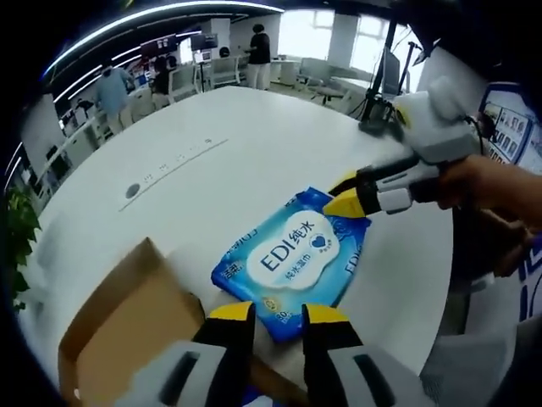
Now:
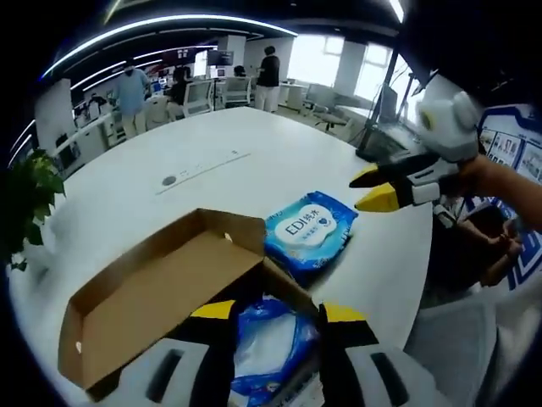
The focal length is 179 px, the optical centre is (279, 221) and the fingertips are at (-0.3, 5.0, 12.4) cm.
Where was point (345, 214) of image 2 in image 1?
[352, 226]
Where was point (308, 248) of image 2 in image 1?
[295, 292]
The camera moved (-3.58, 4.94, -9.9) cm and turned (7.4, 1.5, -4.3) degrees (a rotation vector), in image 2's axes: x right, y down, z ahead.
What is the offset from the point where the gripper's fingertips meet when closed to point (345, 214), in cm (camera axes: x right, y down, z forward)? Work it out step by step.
Same point in image 1: (352, 226)
Lens distortion: small
With the camera's turn undone = (352, 226) rotated by (-7.4, -1.5, 4.3) degrees = (346, 255)
Disparity in y = 255 - 214 = 41 px
Pixels from centre = 255 - 221 = 34 px
Depth = (focal length · move down - pixels from centre · move ahead) / disparity = (179 · 4.94 - 34 · (-9.9)) / 41 = (884.26 - (-336.6)) / 41 = 1220.86 / 41 = 29.8 cm
Right of the camera ≈ 11.5 cm
Down from the camera ≈ -1.2 cm
From the fingertips = (right, down, depth) - fingertips = (11.5, -1.2, 29.8) - (-0.3, 5.0, 12.4) = (11.8, -6.2, 17.4) cm
Between the fingers? no
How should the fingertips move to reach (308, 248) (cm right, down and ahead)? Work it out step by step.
Same point in image 1: (295, 292)
Lens distortion: small
With the camera's turn undone = (295, 292) rotated by (-7.4, -1.5, 4.3) degrees = (285, 321)
Disparity in y = 321 - 248 = 73 px
Pixels from centre = 321 - 221 = 100 px
Depth = (focal length · move down - pixels from centre · move ahead) / disparity = (179 · 4.94 - 100 · (-9.9)) / 73 = (884.26 - (-990)) / 73 = 1874.26 / 73 = 25.7 cm
Right of the camera = (x - centre x) · depth / focal length = (308 - 279) · 25.7 / 179 = 4.2 cm
Down from the camera = (y - centre y) · depth / focal length = (248 - 221) · 25.7 / 179 = 3.9 cm
From the fingertips = (right, down, depth) - fingertips = (4.2, 3.9, 25.7) - (-0.3, 5.0, 12.4) = (4.5, -1.1, 13.3) cm
Between the fingers? no
